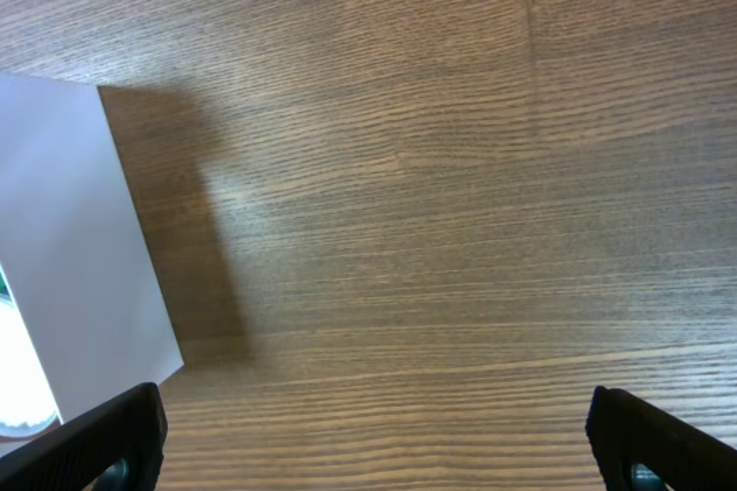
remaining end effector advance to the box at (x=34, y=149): 147 mm
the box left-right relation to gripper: left
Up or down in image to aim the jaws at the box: up
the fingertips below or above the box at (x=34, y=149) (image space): below
